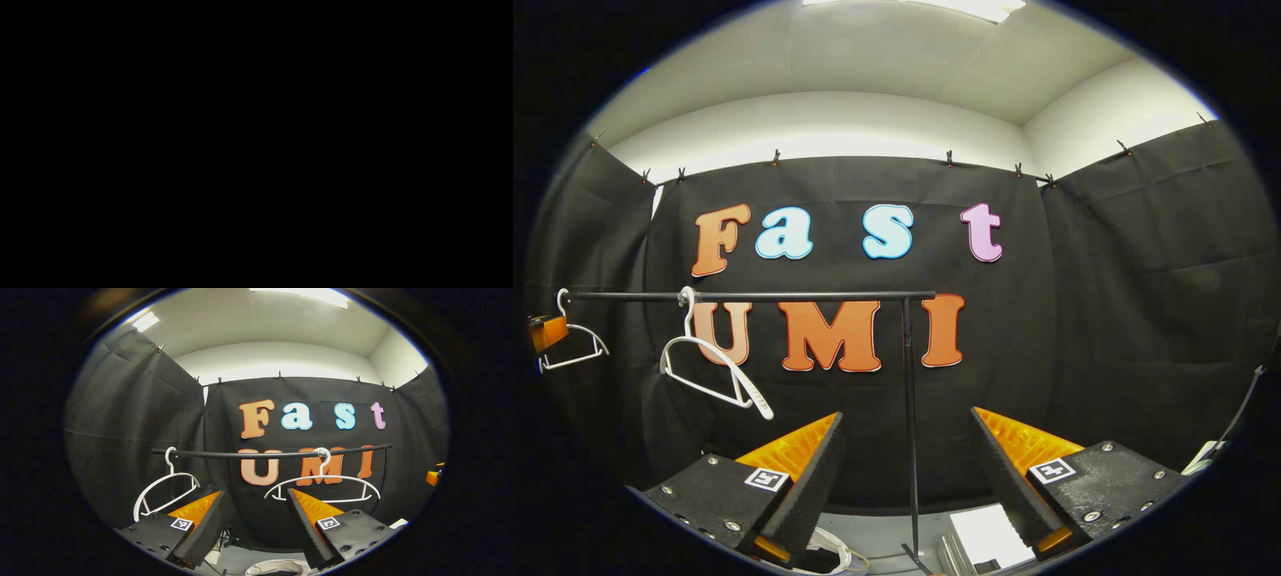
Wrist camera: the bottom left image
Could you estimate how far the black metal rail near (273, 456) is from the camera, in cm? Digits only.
32.5
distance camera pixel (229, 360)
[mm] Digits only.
1762
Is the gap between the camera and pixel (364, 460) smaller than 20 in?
No
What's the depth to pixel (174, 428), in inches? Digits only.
28.3
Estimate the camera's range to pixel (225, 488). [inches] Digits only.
38.5
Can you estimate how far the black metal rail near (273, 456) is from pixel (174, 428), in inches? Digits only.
28.1
